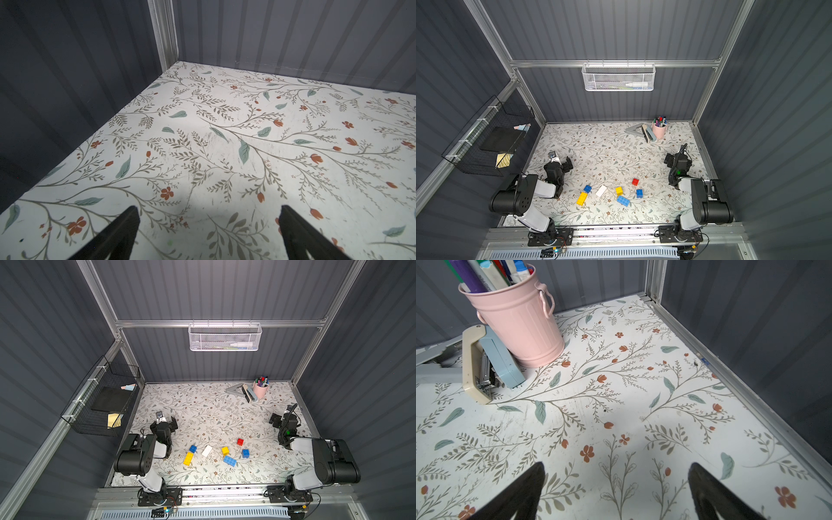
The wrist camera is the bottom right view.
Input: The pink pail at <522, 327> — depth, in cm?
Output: 20.6 cm
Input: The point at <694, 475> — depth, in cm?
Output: 9.0 cm
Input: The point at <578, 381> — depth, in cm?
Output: 23.1 cm
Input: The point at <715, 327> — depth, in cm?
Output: 28.2 cm
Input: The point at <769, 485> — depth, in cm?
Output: 14.6 cm
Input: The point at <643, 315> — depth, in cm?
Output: 33.7 cm
